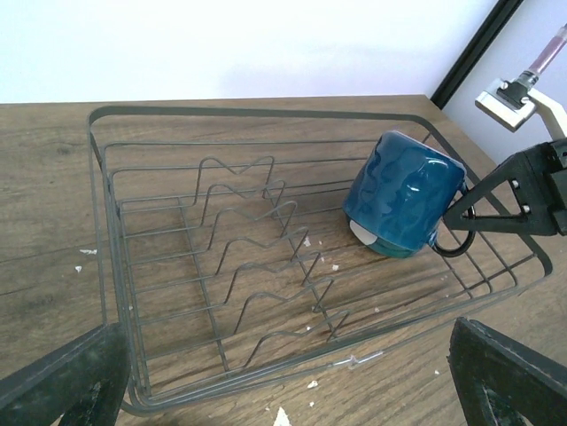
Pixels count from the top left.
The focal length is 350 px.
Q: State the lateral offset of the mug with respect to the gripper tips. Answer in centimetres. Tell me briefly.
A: For the mug: 10.0 cm to the right.
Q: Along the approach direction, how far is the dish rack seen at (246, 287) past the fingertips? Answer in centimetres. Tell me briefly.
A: Around 22.3 cm to go.
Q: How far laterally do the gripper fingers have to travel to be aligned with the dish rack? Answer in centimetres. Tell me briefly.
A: Around 4.2 cm to the left.
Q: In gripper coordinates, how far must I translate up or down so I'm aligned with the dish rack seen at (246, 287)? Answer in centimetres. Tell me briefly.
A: Shift 14.7 cm down.
